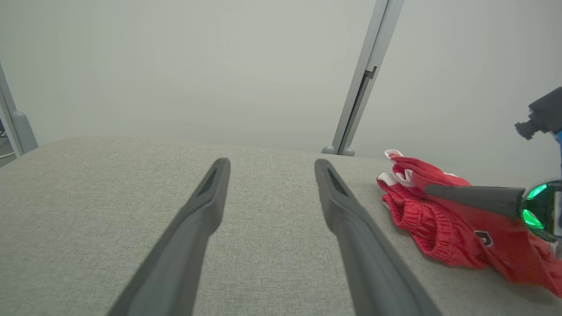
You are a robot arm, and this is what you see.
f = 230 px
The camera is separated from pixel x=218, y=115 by 0.672 m.
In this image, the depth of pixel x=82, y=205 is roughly 0.243 m.
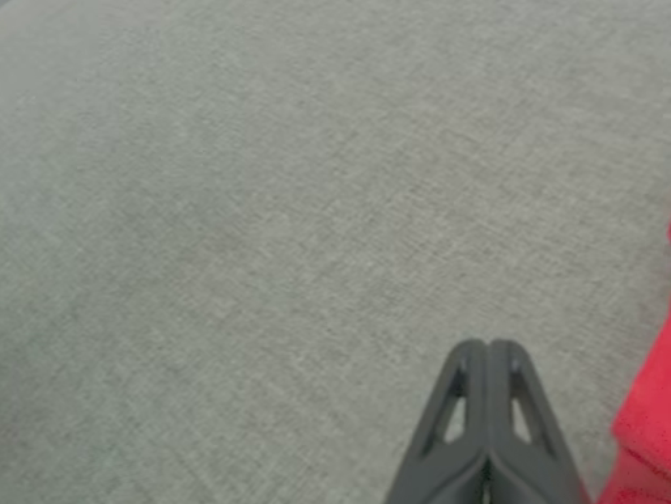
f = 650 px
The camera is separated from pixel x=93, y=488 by 0.189 m.
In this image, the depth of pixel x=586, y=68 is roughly 0.215 m.
